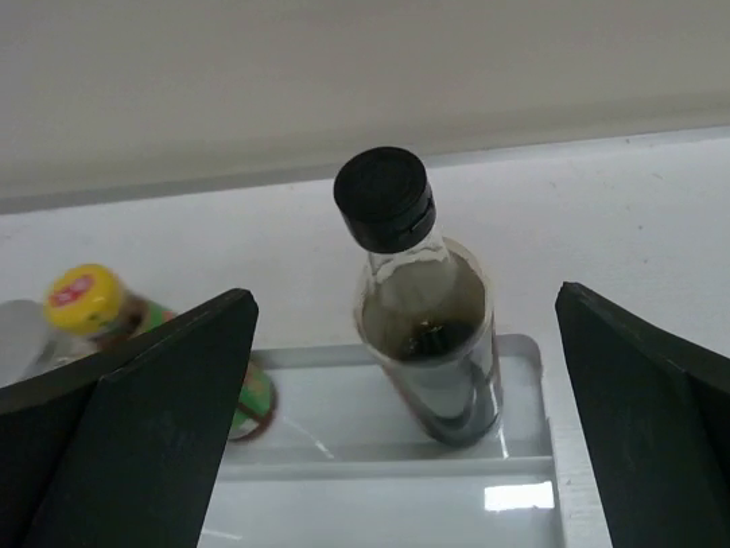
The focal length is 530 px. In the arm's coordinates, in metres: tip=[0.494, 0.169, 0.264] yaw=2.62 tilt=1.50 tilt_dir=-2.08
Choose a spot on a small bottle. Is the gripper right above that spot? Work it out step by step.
Small bottle: pixel (424, 322)
Where the gripper would land: (475, 474)
Error right in the picture: about -0.003 m
Error up in the picture: about 0.019 m
Picture right, in the arm's axes = (cos(yaw), sin(yaw)) = (cos(2.62), sin(2.62)) = (-0.867, 0.498)
Picture up, in the arm's axes = (-sin(yaw), cos(yaw)) = (-0.498, -0.867)
Move = error right * picture right + error up * picture up = -0.003 * (-0.867, 0.498) + 0.019 * (-0.498, -0.867) = (-0.007, -0.018) m
Goal = tip + move = (0.494, 0.169) + (-0.007, -0.018) = (0.487, 0.151) m
Length of the move = sqrt((-0.007)^2 + (-0.018)^2) = 0.019 m
Lined up (within 0.02 m)? 0.019 < 0.02, so yes
